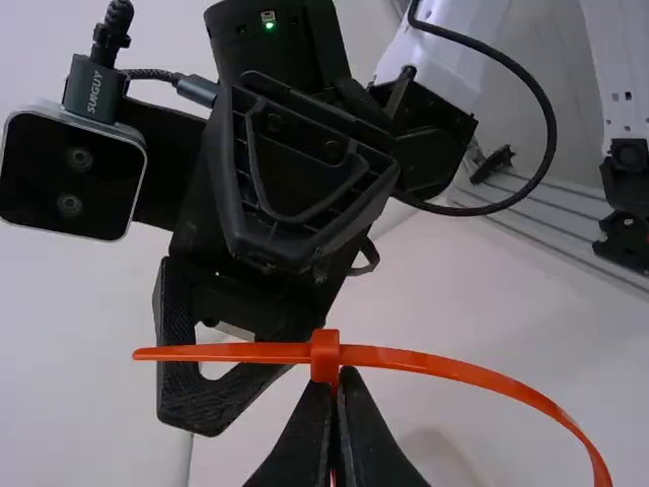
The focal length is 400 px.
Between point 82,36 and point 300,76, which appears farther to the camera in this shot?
point 82,36

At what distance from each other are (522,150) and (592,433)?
0.631 meters

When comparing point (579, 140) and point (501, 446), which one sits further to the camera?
point (579, 140)

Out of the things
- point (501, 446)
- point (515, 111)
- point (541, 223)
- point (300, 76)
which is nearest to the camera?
point (300, 76)

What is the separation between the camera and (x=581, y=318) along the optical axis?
0.483 meters

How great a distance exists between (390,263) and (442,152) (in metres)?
0.604

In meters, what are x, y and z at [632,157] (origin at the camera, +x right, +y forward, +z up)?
(0.271, 0.355, 0.081)

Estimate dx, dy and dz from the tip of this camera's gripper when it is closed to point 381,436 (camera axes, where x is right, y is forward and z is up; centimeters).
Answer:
(0.7, -3.2, 0.4)

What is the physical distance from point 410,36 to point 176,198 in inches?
6.95

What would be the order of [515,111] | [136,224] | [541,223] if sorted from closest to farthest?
[541,223] → [136,224] → [515,111]

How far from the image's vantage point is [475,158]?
869mm

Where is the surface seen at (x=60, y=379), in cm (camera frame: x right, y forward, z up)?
(-38.0, 54.5, -18.5)

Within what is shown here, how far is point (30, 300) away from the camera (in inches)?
23.07

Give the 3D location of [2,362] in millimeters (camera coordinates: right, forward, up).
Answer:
(-410, 486, -143)

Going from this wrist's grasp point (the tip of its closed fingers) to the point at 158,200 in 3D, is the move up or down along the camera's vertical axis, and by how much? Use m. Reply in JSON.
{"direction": "up", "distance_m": 0.055}

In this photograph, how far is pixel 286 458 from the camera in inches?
2.25

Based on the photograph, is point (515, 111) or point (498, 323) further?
point (515, 111)

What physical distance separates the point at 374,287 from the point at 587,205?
386 mm

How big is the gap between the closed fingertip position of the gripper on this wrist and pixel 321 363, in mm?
18

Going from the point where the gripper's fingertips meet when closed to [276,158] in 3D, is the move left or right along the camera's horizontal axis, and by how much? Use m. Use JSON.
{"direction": "left", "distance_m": 0.019}

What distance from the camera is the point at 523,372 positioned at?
466mm

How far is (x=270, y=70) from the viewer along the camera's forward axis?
207mm

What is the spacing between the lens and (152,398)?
69.6cm

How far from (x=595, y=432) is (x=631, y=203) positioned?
0.224 meters

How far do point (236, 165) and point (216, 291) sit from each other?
67 millimetres

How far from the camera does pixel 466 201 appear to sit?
31.57 inches

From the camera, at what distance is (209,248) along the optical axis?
0.155m
